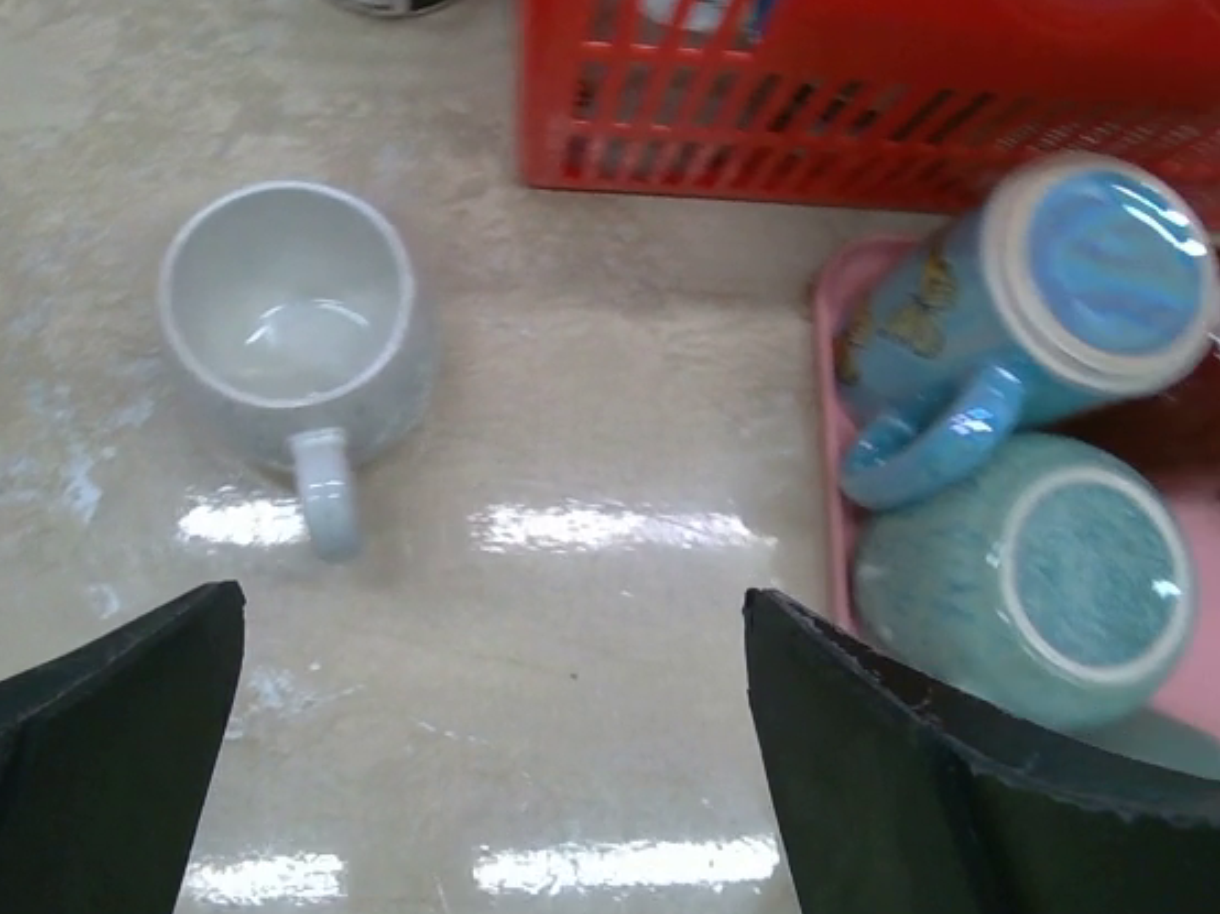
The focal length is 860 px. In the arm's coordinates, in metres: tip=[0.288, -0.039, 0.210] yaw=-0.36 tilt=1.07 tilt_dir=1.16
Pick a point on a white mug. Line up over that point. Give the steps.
White mug: at (289, 333)
Where the gripper would land: (461, 633)
Error right in the image ≈ -0.074 m
Error up in the image ≈ 0.119 m
Image right, in the arm's axes = (cos(yaw), sin(yaw)) = (cos(-0.36), sin(-0.36)) = (0.936, -0.352)
Image up, in the arm's axes = (-sin(yaw), cos(yaw)) = (0.352, 0.936)
Move = error right × image right + error up × image up = -0.074 × (0.936, -0.352) + 0.119 × (0.352, 0.936) = (-0.027, 0.137) m
Goal = tip + move = (0.288, -0.039) + (-0.027, 0.137) = (0.261, 0.098) m
Distance to move = √((-0.027)² + 0.137²) = 0.140 m
Lined up before moving (within 0.02 m)? 0.140 ≥ 0.02, so no
